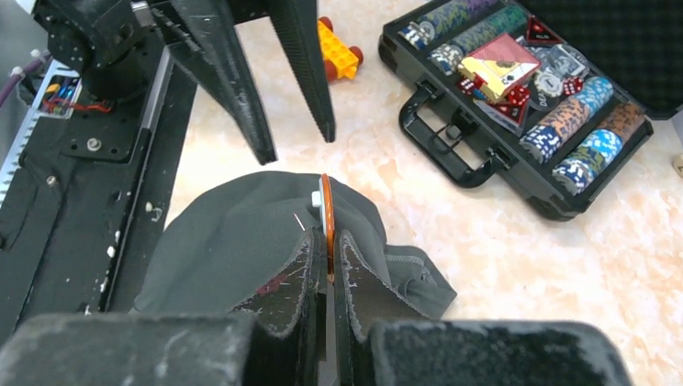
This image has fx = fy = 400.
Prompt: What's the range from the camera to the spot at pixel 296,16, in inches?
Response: It's 5.5 inches away.

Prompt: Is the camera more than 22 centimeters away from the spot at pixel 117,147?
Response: yes

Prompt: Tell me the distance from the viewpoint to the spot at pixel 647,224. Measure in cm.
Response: 51.7 centimeters, roughly.

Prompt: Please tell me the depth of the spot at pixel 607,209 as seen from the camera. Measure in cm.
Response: The depth is 51.6 centimeters.

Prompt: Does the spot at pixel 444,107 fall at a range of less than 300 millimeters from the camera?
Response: no

